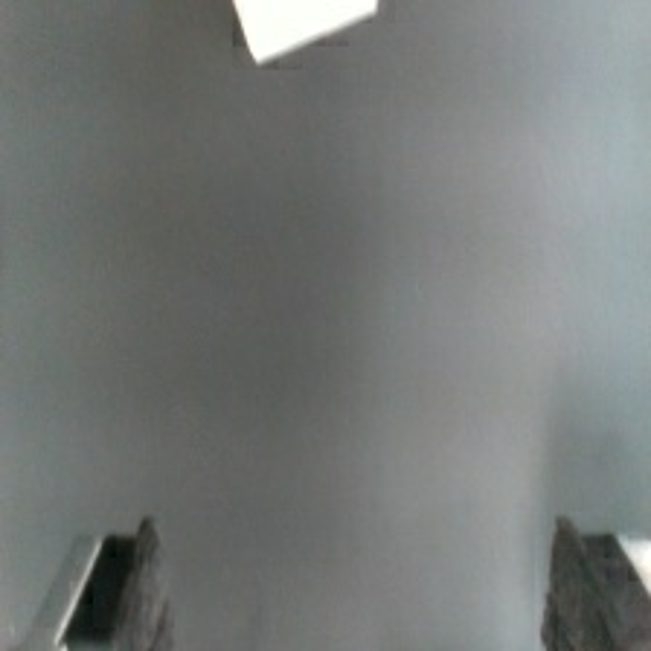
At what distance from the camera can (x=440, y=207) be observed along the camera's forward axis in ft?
0.471

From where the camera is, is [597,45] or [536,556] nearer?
[597,45]

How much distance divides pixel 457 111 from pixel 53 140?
0.396ft

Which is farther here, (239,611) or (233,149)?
(239,611)

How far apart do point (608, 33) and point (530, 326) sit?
0.054 m

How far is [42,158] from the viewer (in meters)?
0.137

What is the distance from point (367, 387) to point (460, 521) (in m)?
0.043

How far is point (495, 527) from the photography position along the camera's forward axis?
6.27 inches

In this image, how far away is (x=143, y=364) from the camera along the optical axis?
146 millimetres

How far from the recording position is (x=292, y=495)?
0.154 metres

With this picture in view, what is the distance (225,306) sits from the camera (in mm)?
145

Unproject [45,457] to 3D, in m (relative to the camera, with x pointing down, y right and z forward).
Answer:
(0.025, -0.092, 0.148)

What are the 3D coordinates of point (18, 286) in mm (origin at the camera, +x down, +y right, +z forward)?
(-6, -95, 141)

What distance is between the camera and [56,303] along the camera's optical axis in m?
0.142

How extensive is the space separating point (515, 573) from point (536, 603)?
0.034ft

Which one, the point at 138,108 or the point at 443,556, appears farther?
the point at 443,556

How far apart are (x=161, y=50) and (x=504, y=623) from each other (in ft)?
0.511

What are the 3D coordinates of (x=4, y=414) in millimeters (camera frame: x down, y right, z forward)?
(17, -103, 146)

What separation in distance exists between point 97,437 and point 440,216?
0.117 metres

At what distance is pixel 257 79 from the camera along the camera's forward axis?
136mm

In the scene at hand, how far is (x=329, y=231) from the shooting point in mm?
143
